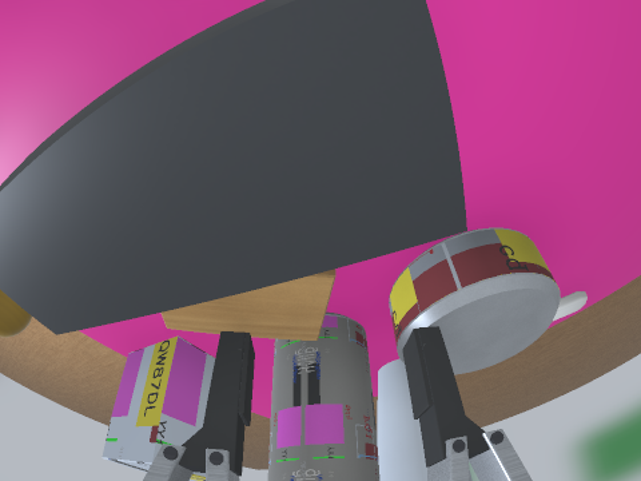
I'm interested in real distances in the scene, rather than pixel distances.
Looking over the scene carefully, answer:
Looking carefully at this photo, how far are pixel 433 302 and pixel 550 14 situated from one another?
11.6cm

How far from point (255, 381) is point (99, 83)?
229 mm

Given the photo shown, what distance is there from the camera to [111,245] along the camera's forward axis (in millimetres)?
65

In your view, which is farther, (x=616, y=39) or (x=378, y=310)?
(x=378, y=310)

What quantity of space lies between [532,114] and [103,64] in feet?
0.494

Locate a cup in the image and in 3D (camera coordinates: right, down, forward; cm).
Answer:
[398, 428], at (5.1, 11.7, 19.1)

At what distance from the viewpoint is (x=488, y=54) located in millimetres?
91

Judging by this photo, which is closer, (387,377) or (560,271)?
(560,271)

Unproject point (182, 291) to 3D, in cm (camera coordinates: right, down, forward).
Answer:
(-3.2, 1.2, 7.6)

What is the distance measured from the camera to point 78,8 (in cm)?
7.1

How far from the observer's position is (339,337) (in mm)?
169

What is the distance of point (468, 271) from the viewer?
0.127 m

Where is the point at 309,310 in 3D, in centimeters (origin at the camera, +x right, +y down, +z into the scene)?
(-0.4, 2.6, 12.7)

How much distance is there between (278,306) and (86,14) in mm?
122

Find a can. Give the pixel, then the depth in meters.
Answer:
(323, 406), 0.141 meters

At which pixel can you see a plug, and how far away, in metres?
(570, 303), 0.184 metres

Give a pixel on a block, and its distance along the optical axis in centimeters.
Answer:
[233, 167], 5.4 centimeters

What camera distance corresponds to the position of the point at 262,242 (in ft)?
0.216

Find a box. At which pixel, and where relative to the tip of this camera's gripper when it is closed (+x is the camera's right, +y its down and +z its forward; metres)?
[159,402], offset (-0.095, 0.053, 0.036)

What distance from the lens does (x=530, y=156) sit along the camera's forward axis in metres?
0.119

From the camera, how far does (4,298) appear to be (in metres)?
0.130
